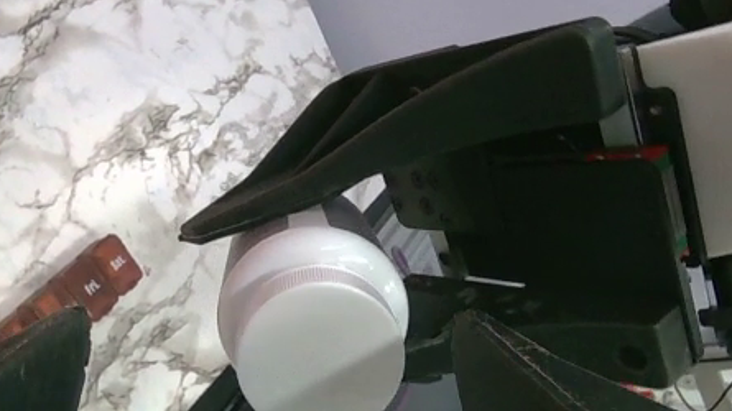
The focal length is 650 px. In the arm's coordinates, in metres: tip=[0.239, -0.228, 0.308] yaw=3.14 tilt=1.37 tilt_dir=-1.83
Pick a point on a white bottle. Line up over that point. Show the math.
White bottle: pixel (315, 300)
Going straight down, the gripper lands at: (268, 319)
Offset right in the image ≈ 0.000 m
Offset up in the image ≈ 0.002 m
Image right, in the arm's axes = (cos(yaw), sin(yaw)) = (cos(3.14), sin(3.14)) = (-1.000, 0.002)
Image up, in the arm's axes = (-sin(yaw), cos(yaw)) = (-0.002, -1.000)
Move = offset right × image right + offset up × image up = 0.000 × (-1.000, 0.002) + 0.002 × (-0.002, -1.000) = (0.000, -0.002) m
New position = tip + move = (0.239, -0.228) + (0.000, -0.002) = (0.239, -0.230) m
Length of the move = √(0.000² + (-0.002)²) = 0.002 m
Lined up before the move (within 0.02 m)? 0.002 < 0.02, so yes
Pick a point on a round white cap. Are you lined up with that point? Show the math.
Round white cap: pixel (318, 354)
Going straight down, the gripper lands at: (268, 319)
Offset right in the image ≈ 0.006 m
Offset up in the image ≈ -0.009 m
Image right, in the arm's axes = (cos(yaw), sin(yaw)) = (cos(3.14), sin(3.14)) = (-1.000, 0.002)
Image up, in the arm's axes = (-sin(yaw), cos(yaw)) = (-0.002, -1.000)
Move = offset right × image right + offset up × image up = 0.006 × (-1.000, 0.002) + (-0.009) × (-0.002, -1.000) = (-0.006, 0.009) m
New position = tip + move = (0.239, -0.228) + (-0.006, 0.009) = (0.233, -0.219) m
Length of the move = √((-0.006)² + 0.009²) = 0.011 m
Lined up (within 0.02 m)? 0.011 < 0.02, so yes
